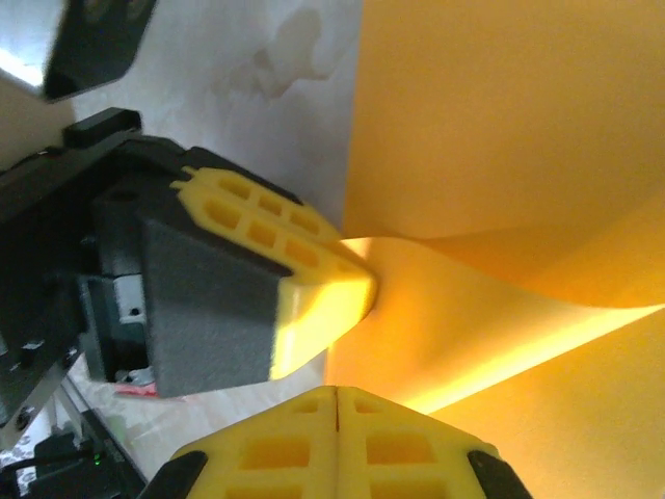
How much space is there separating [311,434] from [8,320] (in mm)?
63

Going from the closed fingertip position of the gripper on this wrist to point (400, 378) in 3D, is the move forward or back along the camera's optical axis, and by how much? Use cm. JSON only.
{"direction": "forward", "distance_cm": 3.1}

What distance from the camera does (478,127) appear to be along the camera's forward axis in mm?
102

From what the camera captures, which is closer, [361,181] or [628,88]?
[628,88]

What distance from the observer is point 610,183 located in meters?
0.08

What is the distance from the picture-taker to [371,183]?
0.13m

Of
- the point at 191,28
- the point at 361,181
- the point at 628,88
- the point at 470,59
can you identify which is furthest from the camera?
the point at 191,28

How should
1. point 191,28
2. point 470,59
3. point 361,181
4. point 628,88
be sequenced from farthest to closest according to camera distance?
1. point 191,28
2. point 361,181
3. point 470,59
4. point 628,88

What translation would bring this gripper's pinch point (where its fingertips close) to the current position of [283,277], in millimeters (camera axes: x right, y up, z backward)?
(-12, 30, -5)

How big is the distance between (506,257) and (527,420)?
0.04 m

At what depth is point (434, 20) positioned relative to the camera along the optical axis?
107mm

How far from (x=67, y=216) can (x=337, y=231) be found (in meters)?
0.08

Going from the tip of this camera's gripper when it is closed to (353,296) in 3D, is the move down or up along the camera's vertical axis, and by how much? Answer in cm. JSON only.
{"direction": "up", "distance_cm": 2.3}

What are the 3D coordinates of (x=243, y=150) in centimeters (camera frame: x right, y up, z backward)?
(-3.9, 4.5, -17.8)

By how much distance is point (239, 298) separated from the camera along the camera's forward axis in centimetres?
10.0

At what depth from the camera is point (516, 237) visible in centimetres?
9.8

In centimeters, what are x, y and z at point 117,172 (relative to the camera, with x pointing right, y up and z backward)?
(-5.9, 2.3, -11.2)

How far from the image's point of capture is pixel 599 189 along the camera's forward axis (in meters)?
0.09

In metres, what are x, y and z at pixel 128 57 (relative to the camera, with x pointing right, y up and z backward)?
(-0.052, 0.050, -0.102)

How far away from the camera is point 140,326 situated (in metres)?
0.12

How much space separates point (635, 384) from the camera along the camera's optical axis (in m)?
0.08

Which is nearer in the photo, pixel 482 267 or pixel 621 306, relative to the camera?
pixel 621 306

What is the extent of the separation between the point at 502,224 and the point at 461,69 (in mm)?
41

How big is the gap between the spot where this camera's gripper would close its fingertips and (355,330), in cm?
4.7

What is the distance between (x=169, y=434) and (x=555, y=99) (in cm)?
29.7

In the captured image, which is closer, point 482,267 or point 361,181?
point 482,267

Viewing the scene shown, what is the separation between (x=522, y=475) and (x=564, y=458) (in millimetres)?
13
